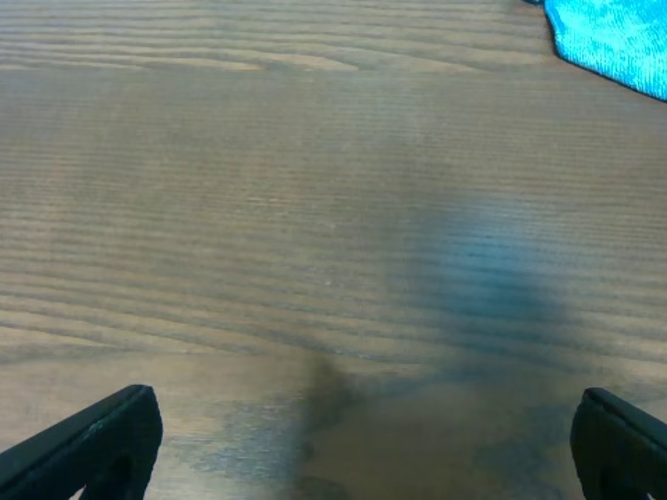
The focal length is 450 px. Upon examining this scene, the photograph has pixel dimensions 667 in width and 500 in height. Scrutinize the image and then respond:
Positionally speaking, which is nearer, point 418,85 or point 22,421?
point 22,421

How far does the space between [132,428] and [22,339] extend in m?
0.16

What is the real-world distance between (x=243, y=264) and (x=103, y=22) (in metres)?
0.23

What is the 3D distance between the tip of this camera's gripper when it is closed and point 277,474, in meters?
0.09

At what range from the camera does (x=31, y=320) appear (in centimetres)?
21.3

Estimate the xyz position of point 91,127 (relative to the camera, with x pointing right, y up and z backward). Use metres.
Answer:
(-0.142, 0.072, -0.273)

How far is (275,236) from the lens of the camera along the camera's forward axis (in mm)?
221

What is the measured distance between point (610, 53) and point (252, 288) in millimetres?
248

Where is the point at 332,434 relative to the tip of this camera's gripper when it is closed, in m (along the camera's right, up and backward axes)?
(-0.005, -0.037, -0.079)

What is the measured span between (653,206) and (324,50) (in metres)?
0.21

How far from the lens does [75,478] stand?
7.2cm

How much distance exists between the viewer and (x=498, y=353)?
182mm

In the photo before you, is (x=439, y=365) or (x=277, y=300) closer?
(x=439, y=365)

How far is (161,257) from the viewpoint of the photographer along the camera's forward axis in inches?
8.76

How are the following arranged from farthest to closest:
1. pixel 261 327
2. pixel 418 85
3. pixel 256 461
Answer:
1. pixel 418 85
2. pixel 261 327
3. pixel 256 461

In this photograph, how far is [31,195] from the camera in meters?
0.25

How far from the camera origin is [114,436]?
82 mm

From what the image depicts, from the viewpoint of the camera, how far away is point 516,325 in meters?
0.19

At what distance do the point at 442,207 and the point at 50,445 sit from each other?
7.30 inches

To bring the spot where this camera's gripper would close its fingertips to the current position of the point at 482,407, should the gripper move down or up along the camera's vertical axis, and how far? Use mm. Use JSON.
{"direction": "down", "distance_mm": 28}

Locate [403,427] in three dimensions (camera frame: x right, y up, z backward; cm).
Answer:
(2.7, -6.8, -17.2)

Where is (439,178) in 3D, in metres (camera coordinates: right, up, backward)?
(0.055, 0.037, -0.229)

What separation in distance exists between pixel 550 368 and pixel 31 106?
324 mm

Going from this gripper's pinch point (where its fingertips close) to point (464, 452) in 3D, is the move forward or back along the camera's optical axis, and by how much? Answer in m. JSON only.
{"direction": "forward", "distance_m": 0.070}

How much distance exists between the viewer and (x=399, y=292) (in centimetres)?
20.0

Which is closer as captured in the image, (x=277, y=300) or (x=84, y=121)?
(x=277, y=300)

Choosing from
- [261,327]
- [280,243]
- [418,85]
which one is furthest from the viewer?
[418,85]
